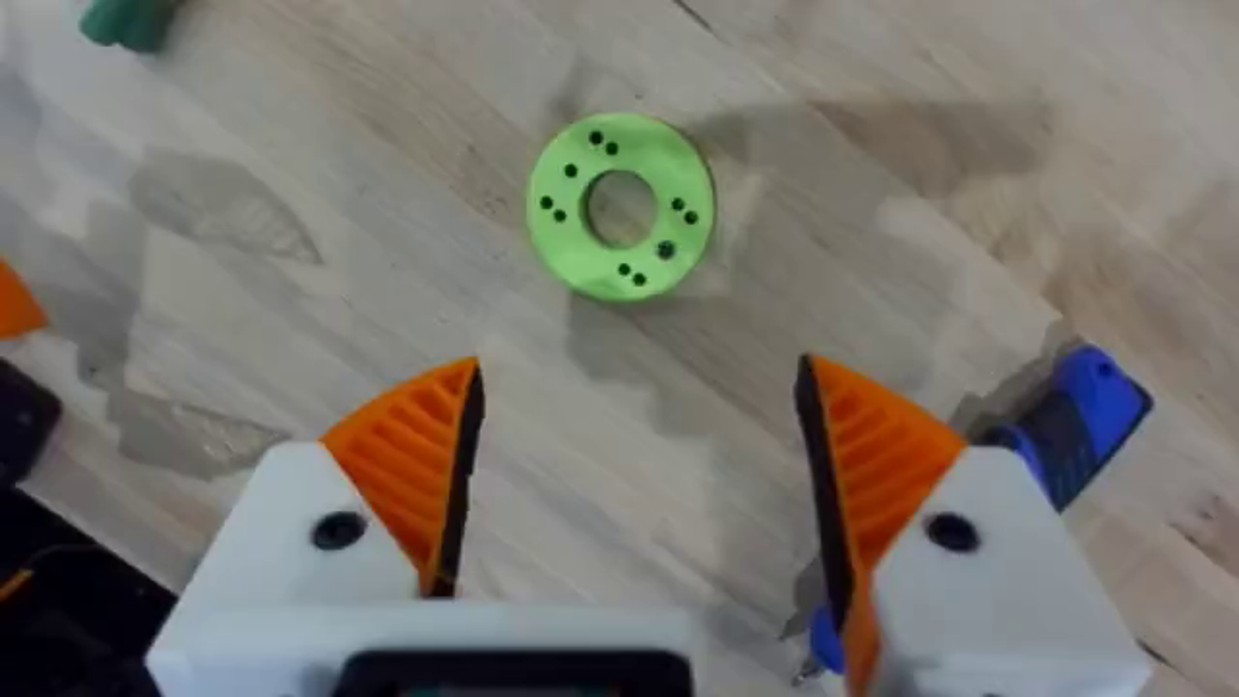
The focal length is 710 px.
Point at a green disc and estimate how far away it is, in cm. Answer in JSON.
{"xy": [612, 142], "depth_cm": 32.6}
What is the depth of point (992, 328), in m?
0.350
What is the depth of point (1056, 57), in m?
0.317
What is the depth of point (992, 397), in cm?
35.8
